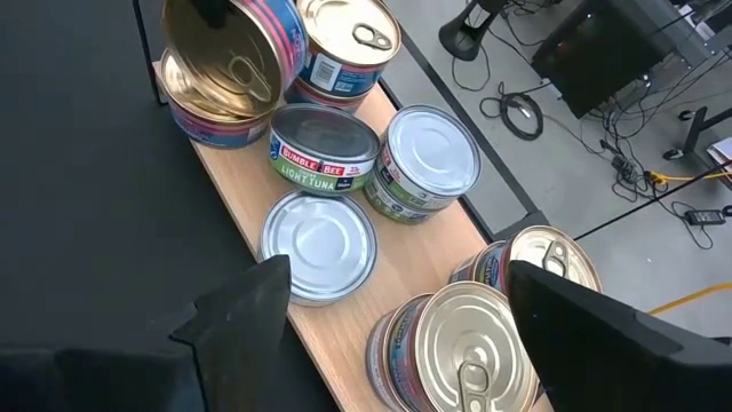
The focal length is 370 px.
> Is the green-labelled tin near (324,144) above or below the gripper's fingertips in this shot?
Above.
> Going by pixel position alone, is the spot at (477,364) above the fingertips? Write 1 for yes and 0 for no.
0.
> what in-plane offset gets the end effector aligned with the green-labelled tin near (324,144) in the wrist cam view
Left 4.4 centimeters, up 0.4 centimeters.
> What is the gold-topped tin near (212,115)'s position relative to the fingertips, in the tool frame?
Left 12.4 centimeters, up 2.5 centimeters, forward 17.3 centimeters.
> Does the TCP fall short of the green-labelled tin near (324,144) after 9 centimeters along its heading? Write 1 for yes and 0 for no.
1
